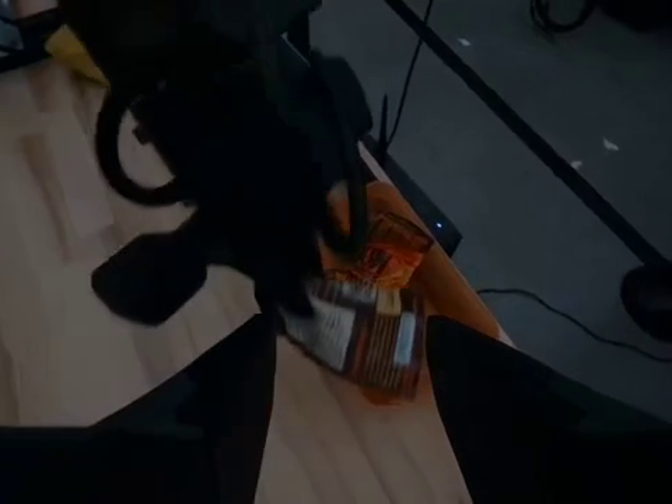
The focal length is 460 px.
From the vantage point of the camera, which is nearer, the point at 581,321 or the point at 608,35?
the point at 581,321

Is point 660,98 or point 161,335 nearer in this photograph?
point 161,335

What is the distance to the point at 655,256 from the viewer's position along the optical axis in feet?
5.170

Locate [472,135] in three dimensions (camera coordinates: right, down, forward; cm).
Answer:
(53.5, -45.9, 182.1)

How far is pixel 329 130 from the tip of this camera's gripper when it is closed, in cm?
12.9

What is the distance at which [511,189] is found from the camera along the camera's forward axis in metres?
1.696

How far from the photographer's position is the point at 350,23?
215.2 centimetres

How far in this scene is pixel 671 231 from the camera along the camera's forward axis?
163.1cm

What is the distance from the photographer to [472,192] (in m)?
1.682

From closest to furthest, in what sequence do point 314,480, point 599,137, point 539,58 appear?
1. point 314,480
2. point 599,137
3. point 539,58

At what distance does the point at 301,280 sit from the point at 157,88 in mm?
135

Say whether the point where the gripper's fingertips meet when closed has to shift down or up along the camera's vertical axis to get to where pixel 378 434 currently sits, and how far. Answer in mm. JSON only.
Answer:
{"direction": "down", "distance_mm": 138}

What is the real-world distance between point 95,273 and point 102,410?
23.2 centimetres

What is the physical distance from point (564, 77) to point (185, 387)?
2.320 m

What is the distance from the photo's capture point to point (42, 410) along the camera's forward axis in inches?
15.23

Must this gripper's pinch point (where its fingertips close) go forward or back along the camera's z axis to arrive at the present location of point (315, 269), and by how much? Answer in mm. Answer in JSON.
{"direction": "forward", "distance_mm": 181}

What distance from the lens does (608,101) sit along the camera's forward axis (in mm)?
1949

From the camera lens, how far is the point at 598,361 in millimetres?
1386

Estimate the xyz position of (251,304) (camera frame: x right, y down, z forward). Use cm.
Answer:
(-8.4, 5.2, 44.5)

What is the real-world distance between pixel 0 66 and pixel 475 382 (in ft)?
2.413

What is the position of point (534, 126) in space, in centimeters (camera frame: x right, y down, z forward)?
(79.0, -50.1, 185.9)

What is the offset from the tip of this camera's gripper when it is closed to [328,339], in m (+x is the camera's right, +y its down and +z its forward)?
(-0.011, 0.035, 0.177)

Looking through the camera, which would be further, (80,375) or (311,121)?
(80,375)

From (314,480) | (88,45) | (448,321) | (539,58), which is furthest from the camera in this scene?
(539,58)

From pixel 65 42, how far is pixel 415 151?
54.24 inches

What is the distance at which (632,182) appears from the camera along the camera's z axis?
5.686 feet

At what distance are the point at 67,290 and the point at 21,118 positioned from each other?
263 millimetres
